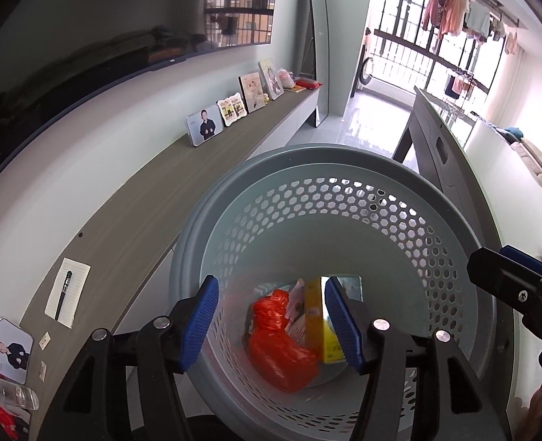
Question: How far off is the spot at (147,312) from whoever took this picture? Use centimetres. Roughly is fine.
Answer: 46

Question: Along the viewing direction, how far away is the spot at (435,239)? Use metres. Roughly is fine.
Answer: 0.19

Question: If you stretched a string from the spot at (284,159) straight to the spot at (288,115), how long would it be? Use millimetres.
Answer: 986

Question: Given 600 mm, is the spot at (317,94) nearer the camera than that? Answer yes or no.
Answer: No

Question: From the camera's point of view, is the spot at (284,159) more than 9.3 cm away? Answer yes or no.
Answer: Yes

